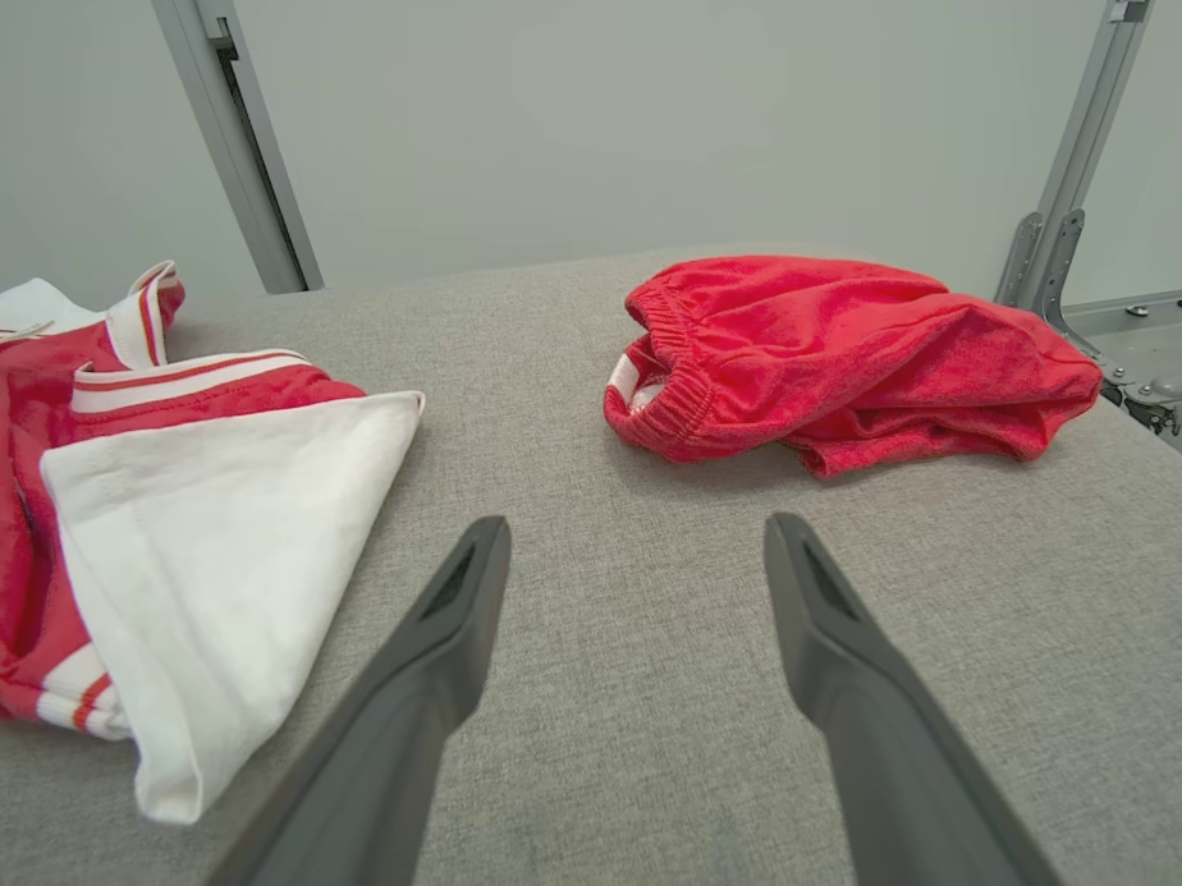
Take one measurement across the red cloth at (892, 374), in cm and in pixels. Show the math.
Physical size ≈ 18.2 cm
Opposite edges: (630, 346), (1096, 396)
Size in the image = √((1096 - 630)² + (396 - 346)²) = 469 px
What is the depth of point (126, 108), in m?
0.541
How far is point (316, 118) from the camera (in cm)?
59.7
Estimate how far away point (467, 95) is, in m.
0.632
